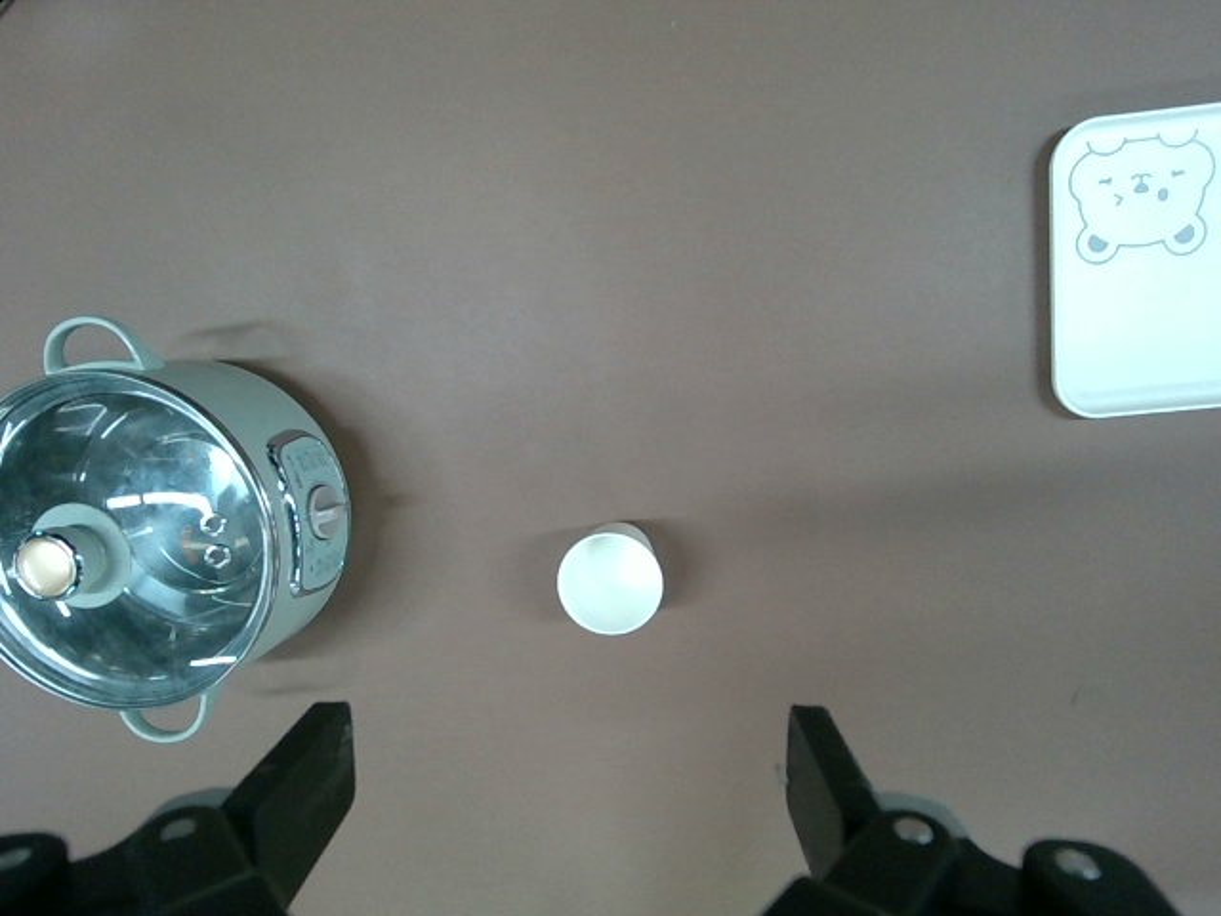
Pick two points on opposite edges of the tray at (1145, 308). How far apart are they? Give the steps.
Physical size ~ 22.3 cm
Opposite edges: (1134, 113), (1134, 415)
Size in the image = 415 - 113 = 302 px
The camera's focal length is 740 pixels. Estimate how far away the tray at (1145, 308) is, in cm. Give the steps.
Distance = focal length * physical size / size in the image = 740 * 22.3 / 302 = 54.6 cm
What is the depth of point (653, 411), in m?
0.603
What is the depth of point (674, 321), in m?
0.591
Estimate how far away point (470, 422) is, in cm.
61.6
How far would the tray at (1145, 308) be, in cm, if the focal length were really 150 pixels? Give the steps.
Distance = focal length * physical size / size in the image = 150 * 22.3 / 302 = 11.1 cm
